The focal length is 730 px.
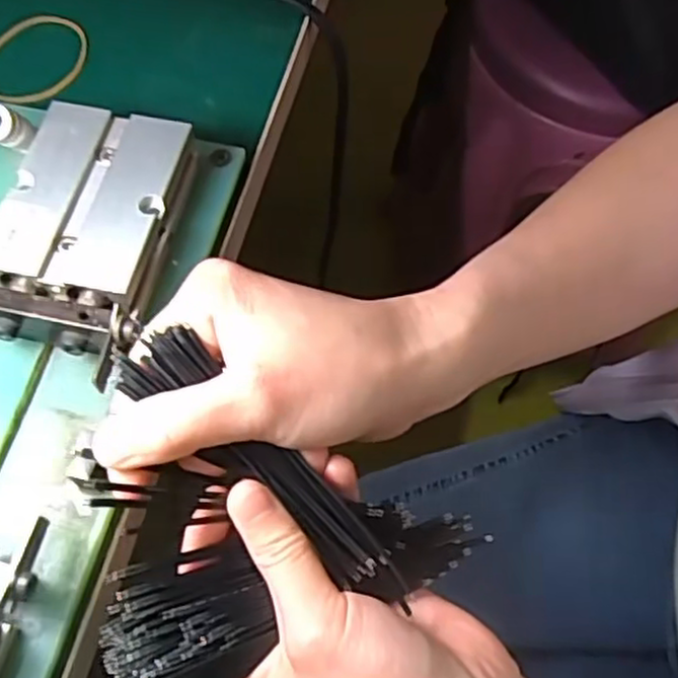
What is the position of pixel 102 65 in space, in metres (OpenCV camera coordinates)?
(-0.104, -0.119, 0.329)

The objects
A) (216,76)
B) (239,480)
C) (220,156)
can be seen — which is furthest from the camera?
(216,76)

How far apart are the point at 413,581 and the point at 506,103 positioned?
22.97 inches

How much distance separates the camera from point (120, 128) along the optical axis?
27.5 cm

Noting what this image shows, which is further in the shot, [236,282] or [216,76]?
[216,76]

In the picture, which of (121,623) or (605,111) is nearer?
(121,623)

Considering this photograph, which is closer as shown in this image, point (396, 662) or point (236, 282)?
point (396, 662)

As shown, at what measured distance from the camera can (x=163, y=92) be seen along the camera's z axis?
1.057ft

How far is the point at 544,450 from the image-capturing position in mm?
472

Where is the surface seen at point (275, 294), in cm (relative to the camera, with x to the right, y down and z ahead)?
(-2.0, -1.4, 23.3)

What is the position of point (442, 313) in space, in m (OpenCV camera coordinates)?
(0.033, -0.008, 0.241)

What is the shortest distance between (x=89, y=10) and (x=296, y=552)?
26.4 centimetres

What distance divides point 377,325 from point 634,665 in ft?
1.032

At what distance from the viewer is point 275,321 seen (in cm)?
22.5

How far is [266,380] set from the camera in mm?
210

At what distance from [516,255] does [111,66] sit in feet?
0.646

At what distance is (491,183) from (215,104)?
52.8 cm

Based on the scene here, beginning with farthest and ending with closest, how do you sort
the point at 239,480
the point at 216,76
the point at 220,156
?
the point at 216,76 > the point at 220,156 > the point at 239,480

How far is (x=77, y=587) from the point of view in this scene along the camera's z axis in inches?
8.45

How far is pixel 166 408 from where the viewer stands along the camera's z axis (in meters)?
0.213

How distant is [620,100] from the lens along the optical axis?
2.182ft

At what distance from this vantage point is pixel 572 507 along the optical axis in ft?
1.448

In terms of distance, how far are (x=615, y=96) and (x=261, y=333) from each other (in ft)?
1.831
